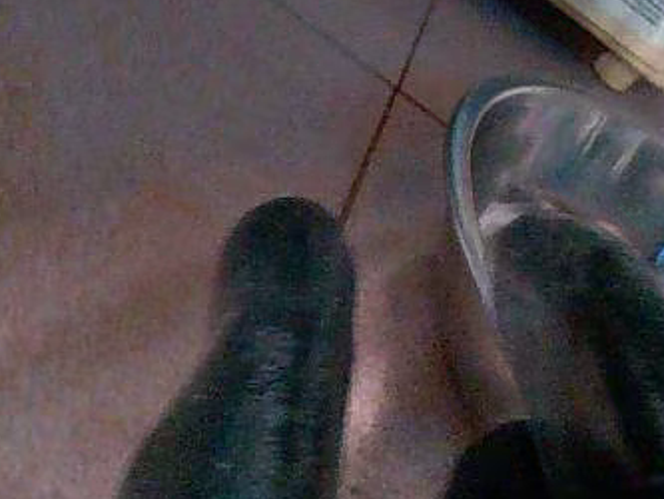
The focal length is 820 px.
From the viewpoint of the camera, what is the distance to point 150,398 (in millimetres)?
114

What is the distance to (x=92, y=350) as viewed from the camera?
0.114 m

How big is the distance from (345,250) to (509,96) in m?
0.121

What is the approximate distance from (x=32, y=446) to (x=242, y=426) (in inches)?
1.86

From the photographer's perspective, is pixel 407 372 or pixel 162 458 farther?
pixel 407 372

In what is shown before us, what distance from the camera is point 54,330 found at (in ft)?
0.367

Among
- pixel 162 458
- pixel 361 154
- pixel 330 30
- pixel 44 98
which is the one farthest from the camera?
pixel 330 30

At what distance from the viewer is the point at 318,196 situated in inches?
6.52

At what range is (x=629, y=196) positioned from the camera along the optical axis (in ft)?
0.757

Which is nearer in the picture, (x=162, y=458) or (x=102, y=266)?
(x=162, y=458)

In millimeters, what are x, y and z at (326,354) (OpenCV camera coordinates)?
(-1, 10, 75)

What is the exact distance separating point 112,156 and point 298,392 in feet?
0.276

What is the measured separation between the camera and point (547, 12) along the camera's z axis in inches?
13.06

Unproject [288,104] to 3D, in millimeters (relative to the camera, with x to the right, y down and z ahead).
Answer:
(-10, -33, 182)

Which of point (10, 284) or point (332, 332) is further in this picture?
point (10, 284)

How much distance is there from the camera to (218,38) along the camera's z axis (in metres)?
0.183

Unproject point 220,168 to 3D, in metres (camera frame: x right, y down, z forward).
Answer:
(-0.021, -0.016, 0.154)

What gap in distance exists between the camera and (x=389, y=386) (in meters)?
0.140

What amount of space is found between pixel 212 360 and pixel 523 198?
15.8cm

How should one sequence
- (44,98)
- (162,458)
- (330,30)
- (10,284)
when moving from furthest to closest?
(330,30) → (44,98) → (10,284) → (162,458)

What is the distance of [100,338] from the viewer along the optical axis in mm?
115

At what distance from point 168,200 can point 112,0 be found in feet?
0.179
